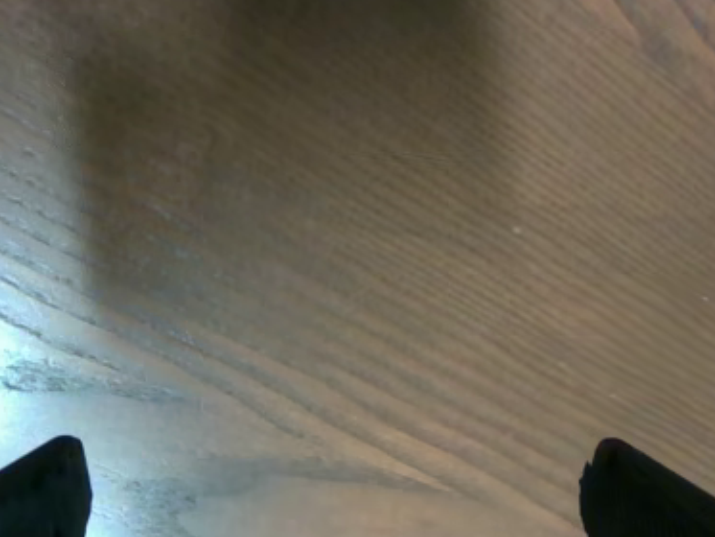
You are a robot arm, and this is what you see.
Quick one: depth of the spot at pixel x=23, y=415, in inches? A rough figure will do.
The depth is 7 in.
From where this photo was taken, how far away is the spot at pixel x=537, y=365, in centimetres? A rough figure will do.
25 cm from the camera.
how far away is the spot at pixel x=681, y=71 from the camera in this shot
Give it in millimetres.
Estimated at 247 mm.
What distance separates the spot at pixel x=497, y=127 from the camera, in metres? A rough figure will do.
That's 0.22 m.
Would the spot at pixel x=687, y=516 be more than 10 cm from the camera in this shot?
No
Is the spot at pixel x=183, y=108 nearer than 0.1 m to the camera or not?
No
